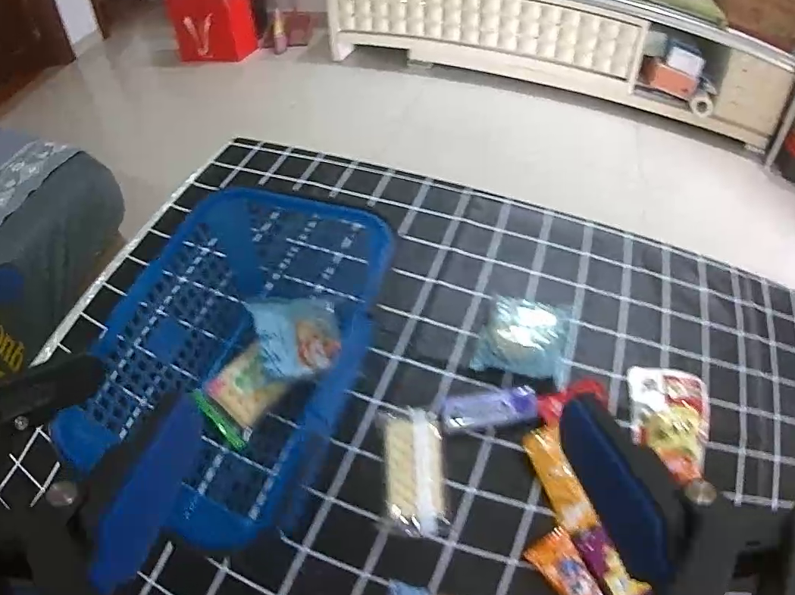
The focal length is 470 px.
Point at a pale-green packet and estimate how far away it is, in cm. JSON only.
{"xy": [520, 334], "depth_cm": 38.5}
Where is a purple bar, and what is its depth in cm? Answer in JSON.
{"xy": [487, 406], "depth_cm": 35.9}
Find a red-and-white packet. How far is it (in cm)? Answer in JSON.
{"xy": [669, 420], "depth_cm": 33.3}
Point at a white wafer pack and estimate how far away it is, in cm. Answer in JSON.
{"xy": [413, 471], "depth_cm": 33.2}
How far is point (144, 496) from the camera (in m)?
0.076
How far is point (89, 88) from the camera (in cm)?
191.4
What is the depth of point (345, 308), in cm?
45.4
